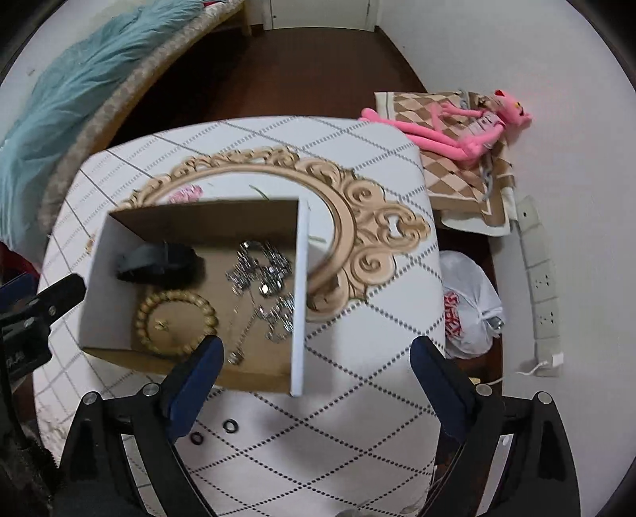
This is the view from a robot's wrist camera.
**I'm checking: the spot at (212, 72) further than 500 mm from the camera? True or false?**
true

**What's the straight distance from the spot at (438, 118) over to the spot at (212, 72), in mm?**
About 1325 mm, straight-line.

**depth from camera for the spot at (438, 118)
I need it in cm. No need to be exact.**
Depth: 57 cm.

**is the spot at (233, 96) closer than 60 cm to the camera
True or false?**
false

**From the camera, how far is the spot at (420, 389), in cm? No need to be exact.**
Estimated at 18 cm.

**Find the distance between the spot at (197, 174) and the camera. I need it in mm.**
245 mm from the camera.

